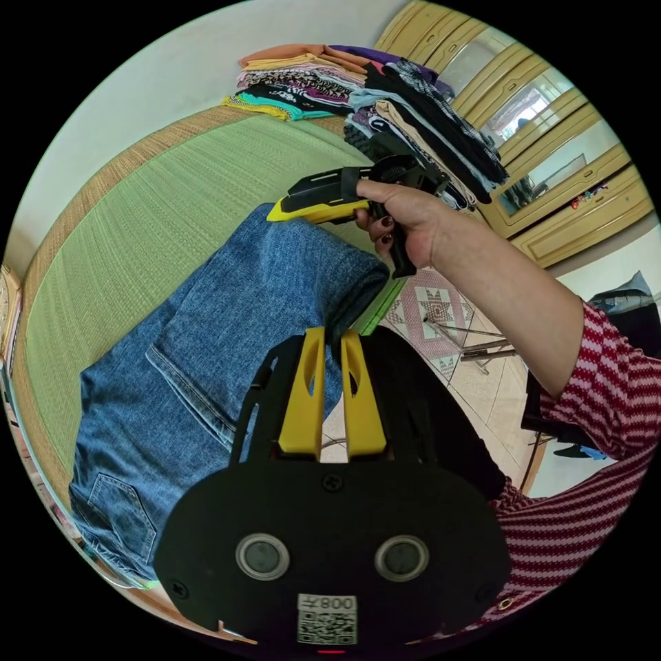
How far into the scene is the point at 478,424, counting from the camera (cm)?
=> 113.5 centimetres
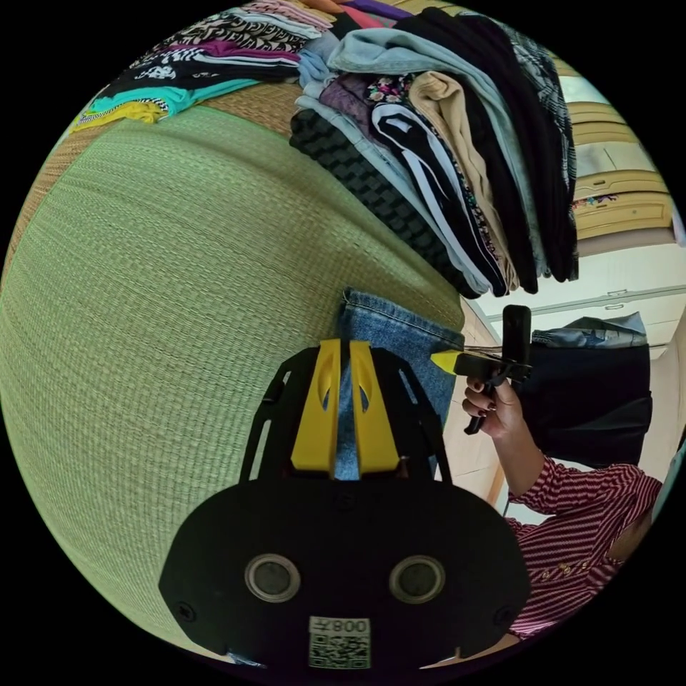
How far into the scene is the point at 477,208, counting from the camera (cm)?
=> 16.6 centimetres
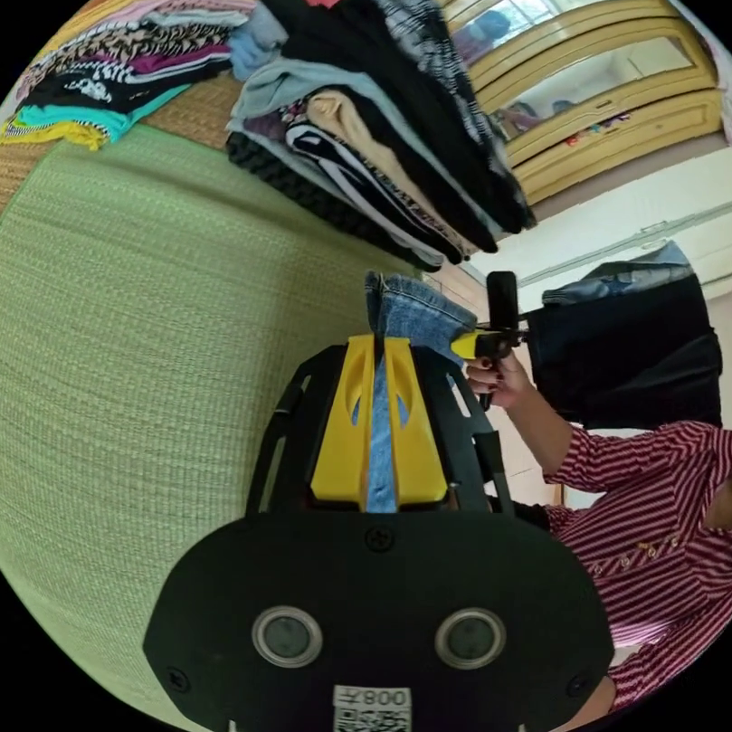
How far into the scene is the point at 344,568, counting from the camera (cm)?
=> 4.4 centimetres
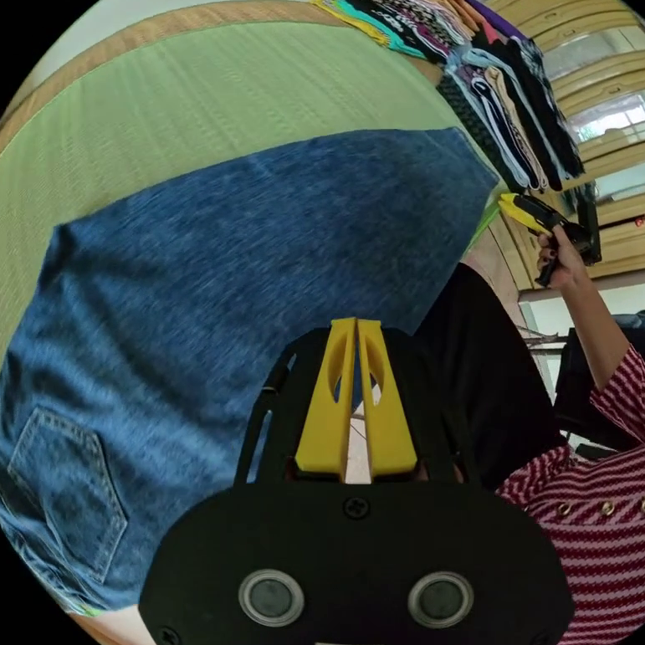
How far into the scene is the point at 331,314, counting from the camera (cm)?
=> 23.2 centimetres
